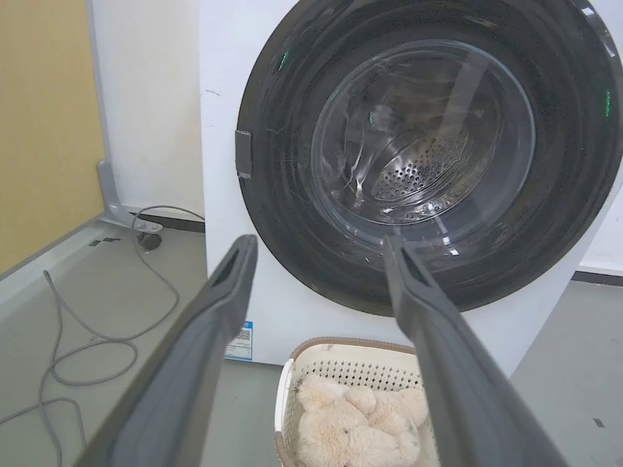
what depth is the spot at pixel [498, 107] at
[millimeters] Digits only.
411
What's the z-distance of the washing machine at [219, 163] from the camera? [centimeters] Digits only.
45.9
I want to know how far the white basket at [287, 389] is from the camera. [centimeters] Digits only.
48.3
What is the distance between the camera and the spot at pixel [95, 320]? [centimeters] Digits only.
76.6
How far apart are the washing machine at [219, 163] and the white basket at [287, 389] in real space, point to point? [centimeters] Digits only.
35.0
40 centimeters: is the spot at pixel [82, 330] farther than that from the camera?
yes
